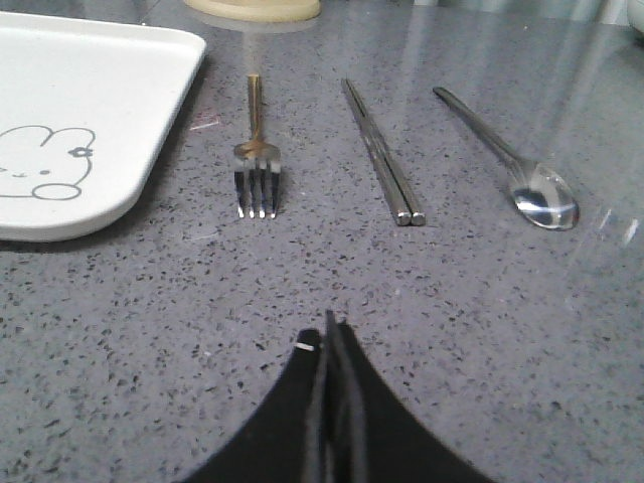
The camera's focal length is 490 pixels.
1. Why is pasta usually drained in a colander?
The holes let the water run out while the pasta stays in.
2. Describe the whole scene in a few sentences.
A fork, a pair of chopsticks and a spoon are laid out on a speckled grey surface. To their left is part of a white tray with dark line markings on it, and a light tan object is partly visible at the top edge. The dark tip of the gripper shows at the bottom.
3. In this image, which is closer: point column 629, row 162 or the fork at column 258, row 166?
fork at column 258, row 166
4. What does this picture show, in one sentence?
It shows eating utensils set out on a speckled grey surface next to a white tray, with a dark gripper tip in the foreground.
